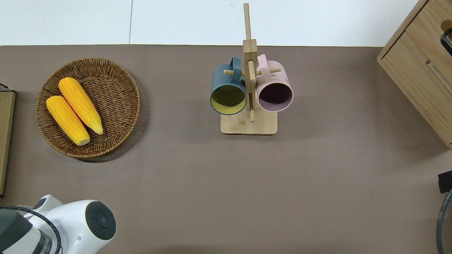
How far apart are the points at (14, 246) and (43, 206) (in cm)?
19.3
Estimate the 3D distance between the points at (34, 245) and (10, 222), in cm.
4.5
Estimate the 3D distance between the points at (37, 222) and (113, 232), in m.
0.124
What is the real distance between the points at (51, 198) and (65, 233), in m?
0.163
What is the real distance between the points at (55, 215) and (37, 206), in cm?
11.3
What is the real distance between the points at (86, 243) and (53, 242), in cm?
4.4
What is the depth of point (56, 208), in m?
0.527
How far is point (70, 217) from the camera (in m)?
0.496
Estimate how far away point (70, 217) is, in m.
0.496
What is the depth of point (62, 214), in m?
0.505
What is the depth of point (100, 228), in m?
0.507
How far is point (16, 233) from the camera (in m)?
0.419
